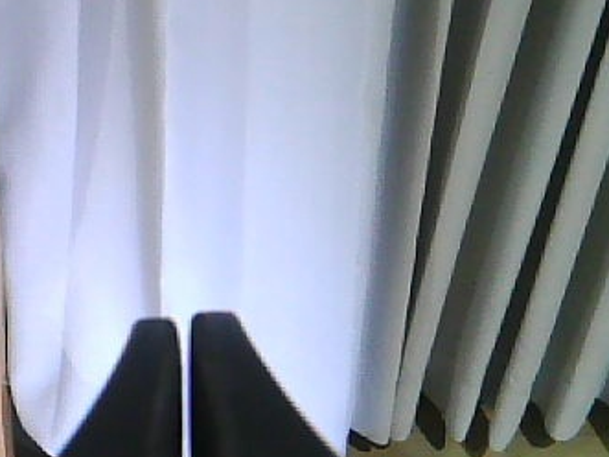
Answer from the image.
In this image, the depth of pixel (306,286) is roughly 40.8 in.
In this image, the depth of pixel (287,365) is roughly 42.3 in.
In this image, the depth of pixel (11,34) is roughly 34.6 in.
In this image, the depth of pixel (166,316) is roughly 38.5 in.
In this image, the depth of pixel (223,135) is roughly 37.0 in.
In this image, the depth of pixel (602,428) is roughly 59.3 in.
